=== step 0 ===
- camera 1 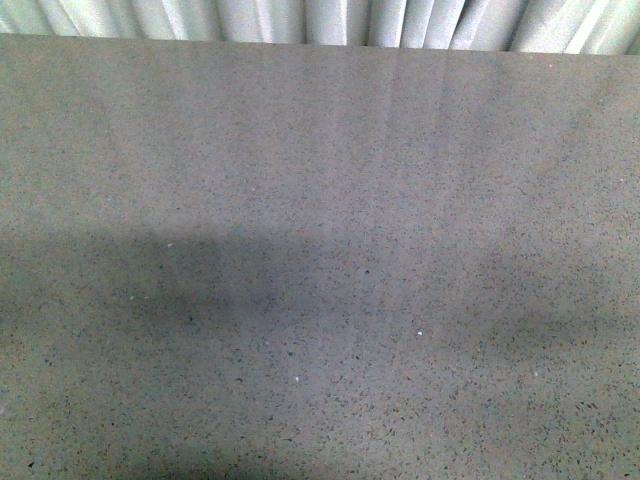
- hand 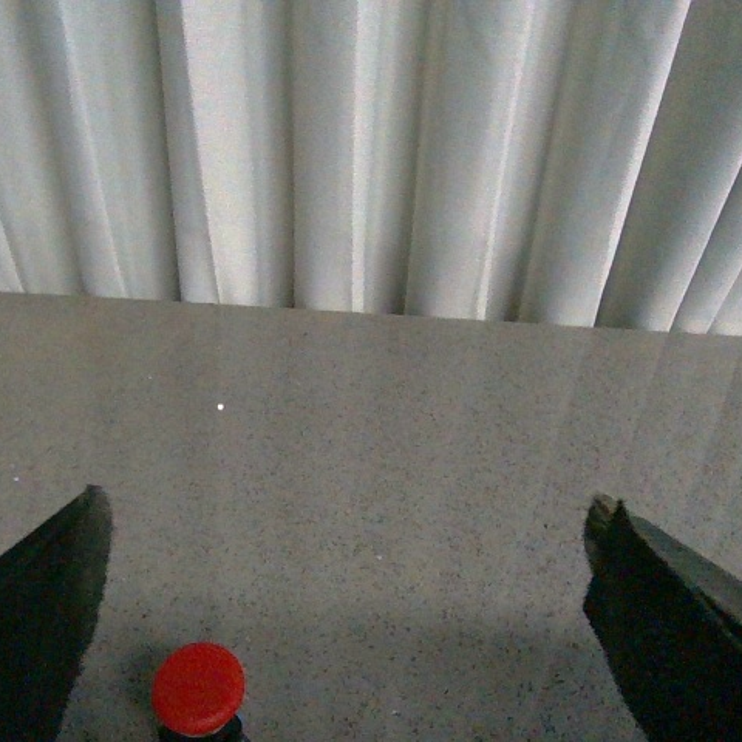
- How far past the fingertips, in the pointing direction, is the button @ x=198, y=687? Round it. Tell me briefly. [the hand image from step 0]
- Looking down the gripper's axis, the fingertips are behind the button @ x=198, y=687 by 8 cm.
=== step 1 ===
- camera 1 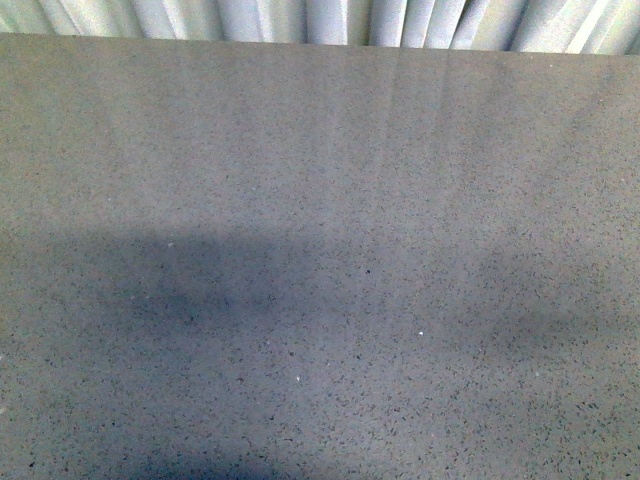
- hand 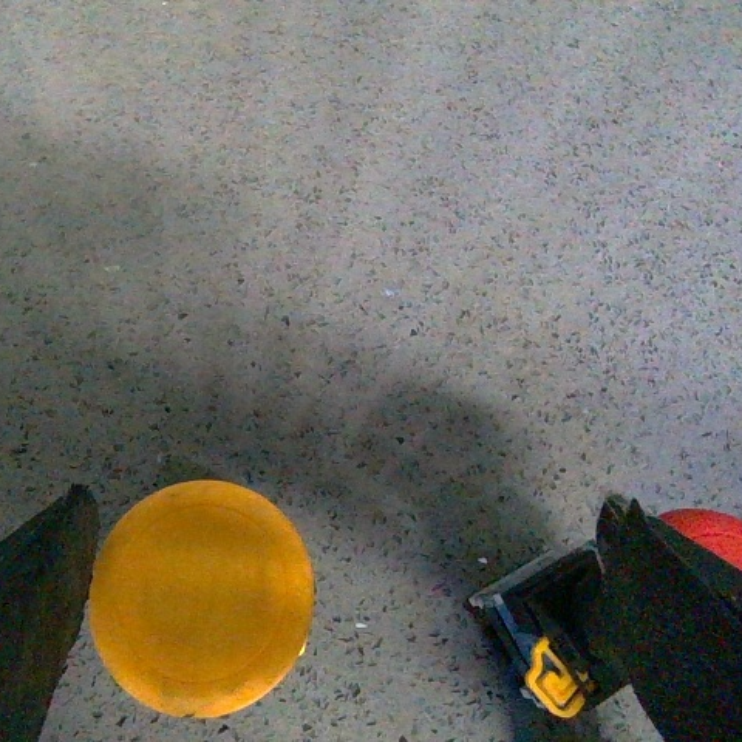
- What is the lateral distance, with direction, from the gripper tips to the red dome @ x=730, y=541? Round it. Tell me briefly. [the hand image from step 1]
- Measured left/right from the fingertips, the red dome @ x=730, y=541 sits 8 cm to the right.
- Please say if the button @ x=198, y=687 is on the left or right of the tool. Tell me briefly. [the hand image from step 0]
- With the gripper as reference, the button @ x=198, y=687 sits to the left.
